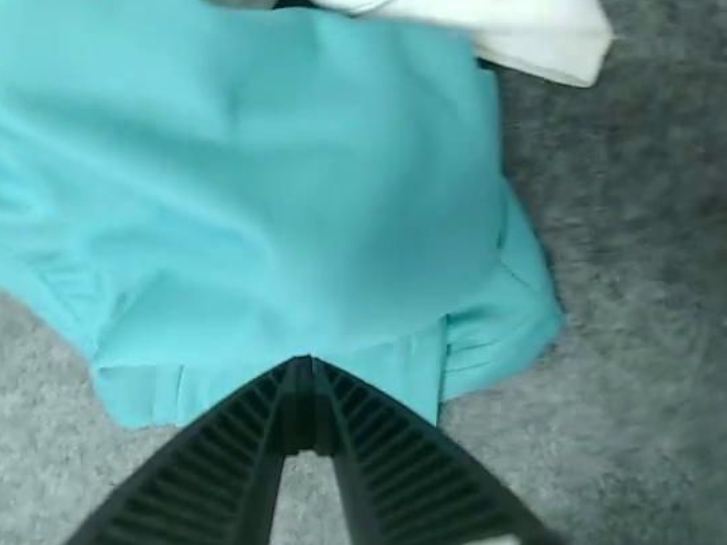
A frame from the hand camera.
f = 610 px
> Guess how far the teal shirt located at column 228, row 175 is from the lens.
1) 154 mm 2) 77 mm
1
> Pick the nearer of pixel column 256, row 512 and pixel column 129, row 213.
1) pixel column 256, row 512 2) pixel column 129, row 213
1
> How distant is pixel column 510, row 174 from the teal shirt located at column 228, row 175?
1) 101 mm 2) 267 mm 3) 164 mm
1
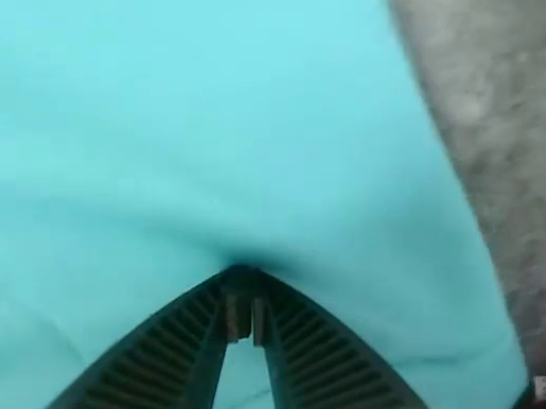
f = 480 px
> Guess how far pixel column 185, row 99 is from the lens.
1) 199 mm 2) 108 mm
2
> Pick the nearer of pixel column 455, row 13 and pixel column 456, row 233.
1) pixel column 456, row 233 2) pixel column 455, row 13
2
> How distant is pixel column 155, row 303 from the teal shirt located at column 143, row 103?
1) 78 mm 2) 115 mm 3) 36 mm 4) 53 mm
4
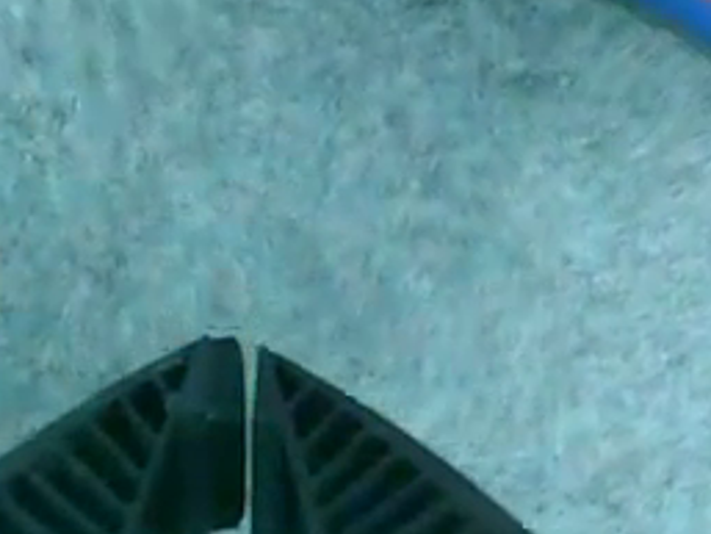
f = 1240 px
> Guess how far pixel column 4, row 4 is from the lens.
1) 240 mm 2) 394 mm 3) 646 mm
1
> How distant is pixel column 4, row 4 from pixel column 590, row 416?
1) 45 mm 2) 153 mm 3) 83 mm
2
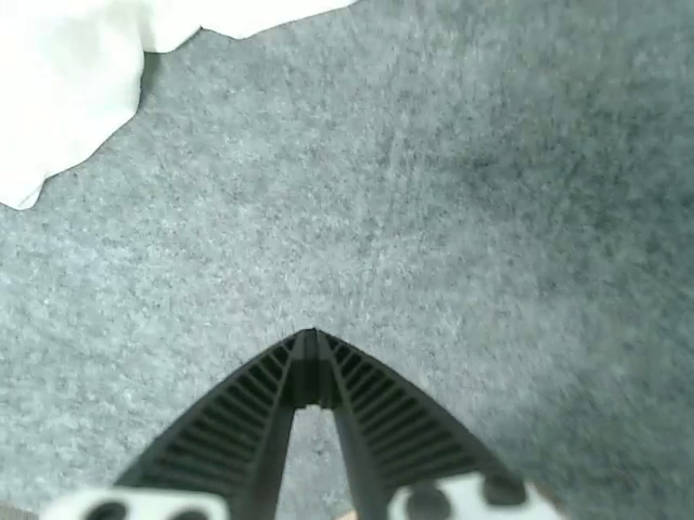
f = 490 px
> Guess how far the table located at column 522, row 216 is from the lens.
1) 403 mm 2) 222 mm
2
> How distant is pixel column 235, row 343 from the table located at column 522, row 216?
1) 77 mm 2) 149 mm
2
